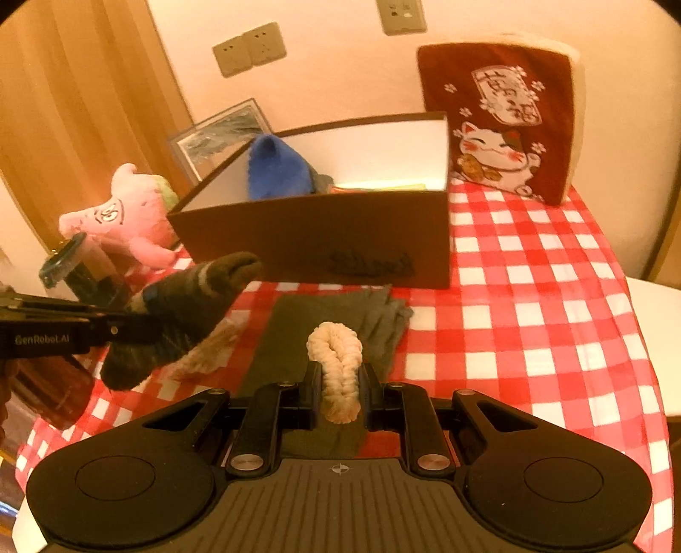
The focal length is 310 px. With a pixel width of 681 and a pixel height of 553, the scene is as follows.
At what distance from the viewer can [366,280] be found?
0.35m

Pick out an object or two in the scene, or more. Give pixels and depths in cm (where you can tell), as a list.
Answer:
- folded grey cloth (332, 314)
- cream fluffy sock (338, 362): 14.0 cm
- red lucky-cat cushion (502, 123): 34.4 cm

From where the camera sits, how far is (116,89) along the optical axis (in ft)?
1.43

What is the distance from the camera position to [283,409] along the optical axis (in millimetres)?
89

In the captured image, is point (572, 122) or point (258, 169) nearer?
point (572, 122)

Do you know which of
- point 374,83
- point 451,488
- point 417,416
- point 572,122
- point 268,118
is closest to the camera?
point 451,488

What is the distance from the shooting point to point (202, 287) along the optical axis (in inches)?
7.50

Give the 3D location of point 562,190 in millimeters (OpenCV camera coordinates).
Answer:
(302, -140, 339)

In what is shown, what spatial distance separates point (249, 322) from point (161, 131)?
0.57 m

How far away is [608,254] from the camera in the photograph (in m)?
0.28

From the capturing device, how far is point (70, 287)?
325 mm

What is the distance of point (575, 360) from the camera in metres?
0.23

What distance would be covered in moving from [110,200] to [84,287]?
0.653ft

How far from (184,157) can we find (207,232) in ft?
1.07

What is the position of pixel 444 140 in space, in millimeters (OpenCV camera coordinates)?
(155, -230, 419)

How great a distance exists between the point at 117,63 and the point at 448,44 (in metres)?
0.65

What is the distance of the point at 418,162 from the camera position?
0.46 meters

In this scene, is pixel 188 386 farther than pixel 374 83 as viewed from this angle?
No
